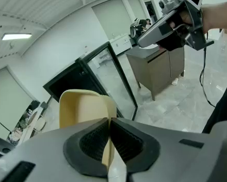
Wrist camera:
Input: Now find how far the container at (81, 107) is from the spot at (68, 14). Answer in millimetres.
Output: That's roughly 4100mm.
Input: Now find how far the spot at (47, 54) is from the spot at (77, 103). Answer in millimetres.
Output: That's roughly 4163mm.
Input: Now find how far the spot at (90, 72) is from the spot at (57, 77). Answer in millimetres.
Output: That's roughly 271mm.
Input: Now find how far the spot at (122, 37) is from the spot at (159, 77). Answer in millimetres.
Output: That's roughly 3059mm.
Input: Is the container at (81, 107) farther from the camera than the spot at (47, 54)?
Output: No.
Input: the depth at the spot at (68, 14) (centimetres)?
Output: Estimated at 200.8cm.
